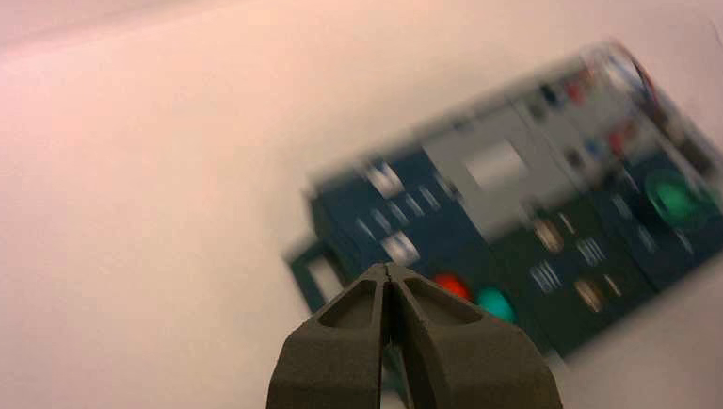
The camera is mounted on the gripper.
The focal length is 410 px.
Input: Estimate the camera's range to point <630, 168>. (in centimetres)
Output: 36.6 centimetres
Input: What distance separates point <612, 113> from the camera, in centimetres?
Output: 38.8 centimetres
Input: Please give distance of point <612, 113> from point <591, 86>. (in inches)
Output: 1.3 inches
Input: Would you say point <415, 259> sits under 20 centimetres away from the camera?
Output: nope
